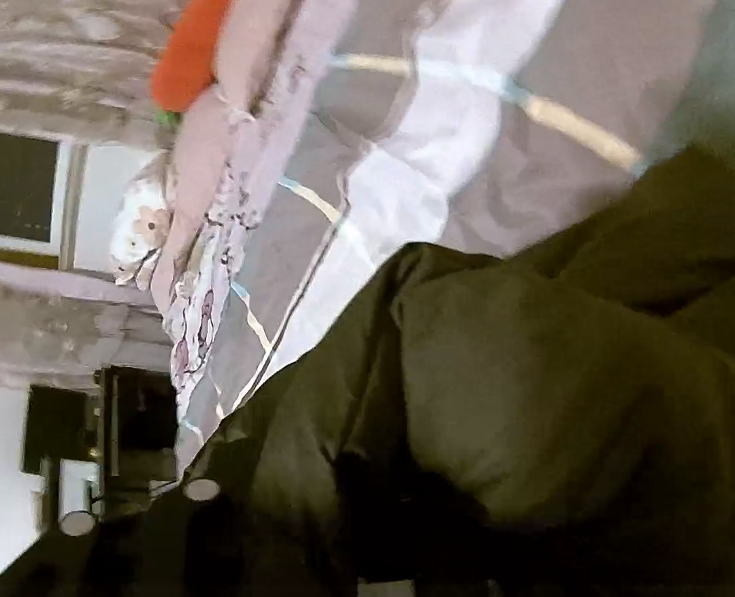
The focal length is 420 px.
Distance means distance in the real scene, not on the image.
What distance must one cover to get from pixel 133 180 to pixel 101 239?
0.580 metres

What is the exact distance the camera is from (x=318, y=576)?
0.066m

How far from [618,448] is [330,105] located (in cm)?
52.3

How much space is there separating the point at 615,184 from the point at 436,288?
164 millimetres

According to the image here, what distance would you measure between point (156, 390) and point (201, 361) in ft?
4.459

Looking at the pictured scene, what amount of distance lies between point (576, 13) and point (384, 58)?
0.239m

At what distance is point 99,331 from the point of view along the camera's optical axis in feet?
5.065

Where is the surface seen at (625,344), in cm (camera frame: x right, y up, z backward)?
(4.8, -0.8, -6.8)

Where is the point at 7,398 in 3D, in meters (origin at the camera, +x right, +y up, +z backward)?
(-1.922, -0.541, -1.615)

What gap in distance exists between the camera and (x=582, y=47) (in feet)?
0.675

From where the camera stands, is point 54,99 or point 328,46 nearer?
point 328,46

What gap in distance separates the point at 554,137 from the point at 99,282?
1.794 metres

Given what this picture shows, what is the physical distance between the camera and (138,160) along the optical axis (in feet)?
4.281

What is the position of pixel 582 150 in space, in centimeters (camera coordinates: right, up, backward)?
(12.6, 8.4, -21.1)

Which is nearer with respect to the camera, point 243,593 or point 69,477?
point 243,593

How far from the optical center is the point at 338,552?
0.228ft

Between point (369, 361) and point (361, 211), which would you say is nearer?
point (369, 361)

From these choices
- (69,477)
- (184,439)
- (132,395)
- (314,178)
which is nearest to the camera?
(314,178)

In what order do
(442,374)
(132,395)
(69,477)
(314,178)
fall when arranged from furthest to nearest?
1. (132,395)
2. (69,477)
3. (314,178)
4. (442,374)

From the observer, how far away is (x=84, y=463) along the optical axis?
147.2cm

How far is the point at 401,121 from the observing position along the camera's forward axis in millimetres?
364

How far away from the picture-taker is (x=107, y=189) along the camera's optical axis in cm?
134.2

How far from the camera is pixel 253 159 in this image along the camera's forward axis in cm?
76.5
